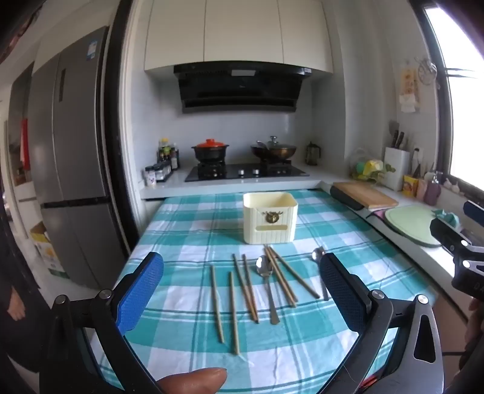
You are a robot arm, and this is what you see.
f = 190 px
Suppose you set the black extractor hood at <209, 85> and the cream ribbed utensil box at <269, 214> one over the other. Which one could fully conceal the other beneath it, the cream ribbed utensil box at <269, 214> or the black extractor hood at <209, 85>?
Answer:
The black extractor hood.
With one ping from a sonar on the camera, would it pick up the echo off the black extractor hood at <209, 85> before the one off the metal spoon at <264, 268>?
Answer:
No.
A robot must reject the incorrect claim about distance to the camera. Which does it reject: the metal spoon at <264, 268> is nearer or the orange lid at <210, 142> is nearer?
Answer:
The orange lid is nearer.
